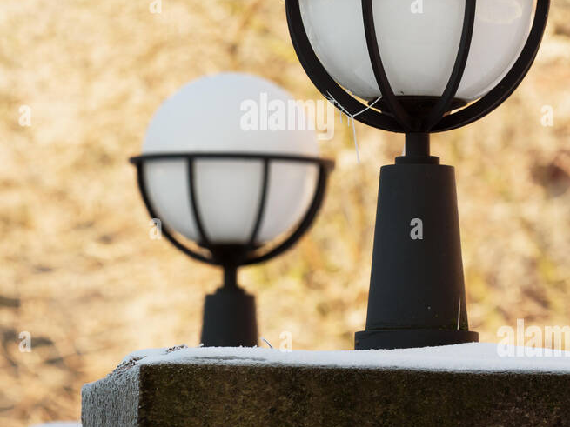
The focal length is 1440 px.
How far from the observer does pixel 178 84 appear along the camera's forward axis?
12444 millimetres

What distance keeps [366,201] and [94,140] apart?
2.45 m

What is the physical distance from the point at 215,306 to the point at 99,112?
6.94 metres

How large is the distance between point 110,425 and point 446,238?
984 mm

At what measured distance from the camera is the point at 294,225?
19.7 feet

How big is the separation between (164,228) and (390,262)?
244cm

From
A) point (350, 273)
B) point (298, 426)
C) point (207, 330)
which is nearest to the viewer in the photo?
point (298, 426)

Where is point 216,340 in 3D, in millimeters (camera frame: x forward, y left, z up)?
(5747, 274, -506)

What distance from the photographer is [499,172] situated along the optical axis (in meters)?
12.6

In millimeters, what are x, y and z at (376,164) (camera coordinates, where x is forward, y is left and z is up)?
(12242, -780, 416)

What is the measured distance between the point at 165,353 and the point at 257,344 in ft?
7.93

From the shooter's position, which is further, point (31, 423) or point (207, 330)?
point (31, 423)

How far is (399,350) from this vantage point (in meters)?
3.48

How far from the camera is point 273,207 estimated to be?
19.0 feet

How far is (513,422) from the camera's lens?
3.32m

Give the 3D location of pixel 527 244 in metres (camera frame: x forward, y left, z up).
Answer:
(12.27, -2.07, -0.27)

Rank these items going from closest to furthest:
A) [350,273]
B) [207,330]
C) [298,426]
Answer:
[298,426], [207,330], [350,273]

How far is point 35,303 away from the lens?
1385cm

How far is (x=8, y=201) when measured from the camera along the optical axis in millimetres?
13096

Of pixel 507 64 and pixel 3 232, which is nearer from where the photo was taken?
pixel 507 64

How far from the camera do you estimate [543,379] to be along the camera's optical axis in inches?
132

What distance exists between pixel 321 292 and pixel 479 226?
1469 mm

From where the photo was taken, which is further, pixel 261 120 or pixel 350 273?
pixel 350 273
